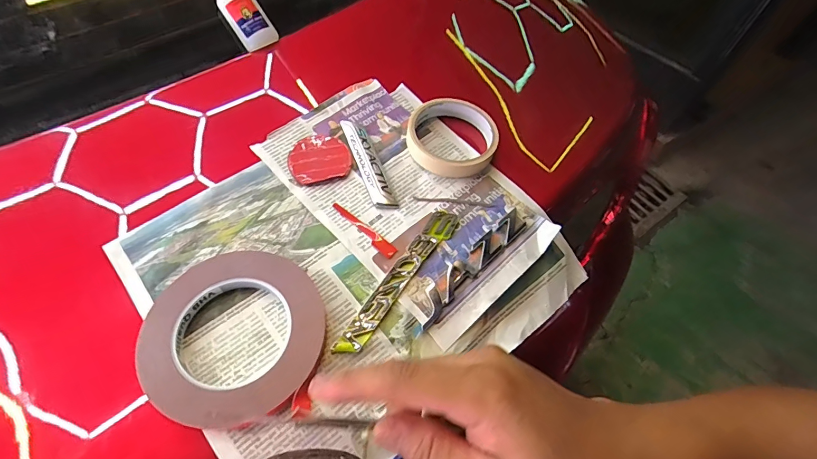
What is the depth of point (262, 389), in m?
0.29
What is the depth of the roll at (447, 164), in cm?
40.3
